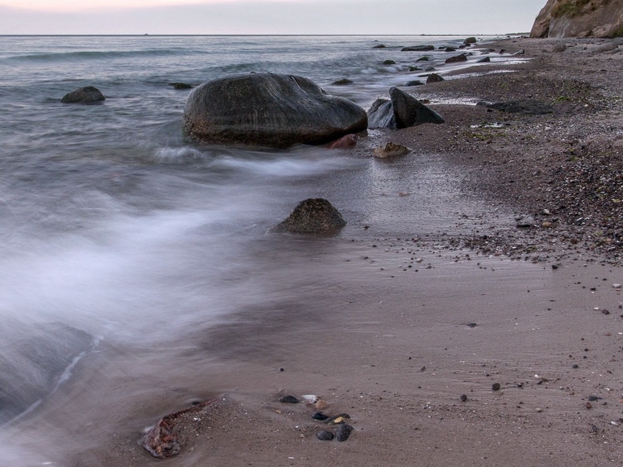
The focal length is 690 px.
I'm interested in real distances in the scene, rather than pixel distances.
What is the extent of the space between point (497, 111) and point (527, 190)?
5.02m

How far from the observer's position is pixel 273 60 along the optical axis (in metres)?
34.8

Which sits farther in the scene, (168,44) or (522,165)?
(168,44)

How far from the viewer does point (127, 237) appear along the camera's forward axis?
5833 millimetres

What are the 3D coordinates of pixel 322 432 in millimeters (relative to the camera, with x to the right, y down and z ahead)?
(34, 749, 2668)

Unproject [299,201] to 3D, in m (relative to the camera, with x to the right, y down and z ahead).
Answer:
(-0.12, -0.32, 6.65)

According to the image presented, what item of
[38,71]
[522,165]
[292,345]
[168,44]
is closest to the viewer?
[292,345]

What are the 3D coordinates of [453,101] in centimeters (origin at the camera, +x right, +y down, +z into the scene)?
(257, -244, 1281)

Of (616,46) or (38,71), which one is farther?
(38,71)

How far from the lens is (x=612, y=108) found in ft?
32.2

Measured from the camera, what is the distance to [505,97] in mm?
12897

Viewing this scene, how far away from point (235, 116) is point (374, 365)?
6.80 metres

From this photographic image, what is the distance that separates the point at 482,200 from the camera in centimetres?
586

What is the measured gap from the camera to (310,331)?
3.62 metres

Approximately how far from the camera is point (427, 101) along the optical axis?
42.7 ft

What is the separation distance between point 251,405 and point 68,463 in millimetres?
748

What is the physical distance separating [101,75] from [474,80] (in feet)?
44.4

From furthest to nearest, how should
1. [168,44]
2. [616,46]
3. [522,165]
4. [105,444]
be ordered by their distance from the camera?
[168,44], [616,46], [522,165], [105,444]

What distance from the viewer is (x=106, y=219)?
6379 mm

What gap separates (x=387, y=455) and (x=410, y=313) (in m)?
1.29

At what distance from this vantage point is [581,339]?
10.7 ft

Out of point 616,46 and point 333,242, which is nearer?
point 333,242

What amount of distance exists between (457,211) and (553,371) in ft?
8.82
